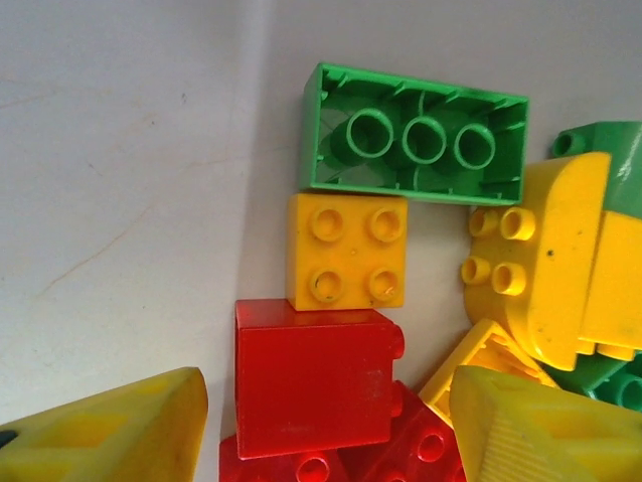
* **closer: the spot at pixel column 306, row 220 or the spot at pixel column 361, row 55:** the spot at pixel column 306, row 220
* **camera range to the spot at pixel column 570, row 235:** 11 centimeters
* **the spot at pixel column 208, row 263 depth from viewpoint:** 12 centimeters
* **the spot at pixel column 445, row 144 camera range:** 11 centimeters
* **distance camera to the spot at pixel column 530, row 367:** 12 centimeters
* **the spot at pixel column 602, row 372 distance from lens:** 13 centimeters
